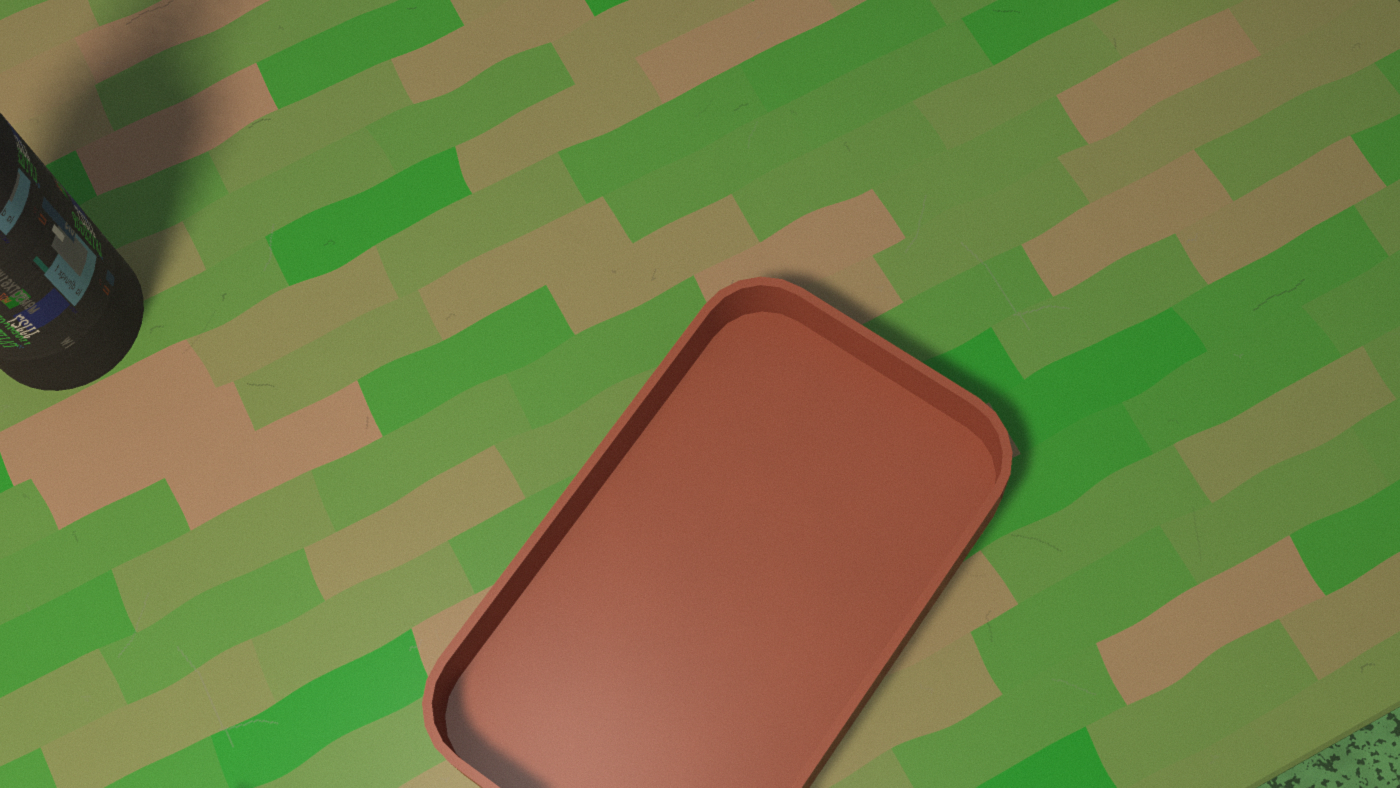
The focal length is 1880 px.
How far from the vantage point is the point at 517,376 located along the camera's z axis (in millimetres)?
866

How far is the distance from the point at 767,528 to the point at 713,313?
9.9 centimetres

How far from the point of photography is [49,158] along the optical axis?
0.918 m

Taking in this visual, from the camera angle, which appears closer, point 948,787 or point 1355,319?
point 948,787

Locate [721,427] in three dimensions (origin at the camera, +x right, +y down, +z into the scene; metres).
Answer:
(0.010, 0.015, 0.849)

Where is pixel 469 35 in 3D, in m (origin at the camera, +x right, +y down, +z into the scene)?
(-0.114, -0.177, 0.928)

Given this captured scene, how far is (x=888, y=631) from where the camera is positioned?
813 mm

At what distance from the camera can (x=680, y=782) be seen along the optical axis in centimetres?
79.6

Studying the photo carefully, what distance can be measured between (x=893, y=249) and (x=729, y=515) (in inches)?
5.91

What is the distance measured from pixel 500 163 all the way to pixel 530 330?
88 millimetres

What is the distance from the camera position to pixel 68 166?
91.6 centimetres

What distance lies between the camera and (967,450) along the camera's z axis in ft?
2.753

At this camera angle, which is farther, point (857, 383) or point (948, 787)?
point (857, 383)

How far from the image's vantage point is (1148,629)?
811 millimetres

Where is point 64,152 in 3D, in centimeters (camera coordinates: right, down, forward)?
(-31.1, -11.8, 91.8)

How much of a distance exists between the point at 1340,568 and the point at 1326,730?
0.071m

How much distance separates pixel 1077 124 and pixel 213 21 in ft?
1.407

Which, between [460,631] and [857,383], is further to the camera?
[857,383]

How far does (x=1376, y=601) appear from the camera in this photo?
809 mm

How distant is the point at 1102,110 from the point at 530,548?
345mm

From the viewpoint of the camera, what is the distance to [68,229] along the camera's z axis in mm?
797
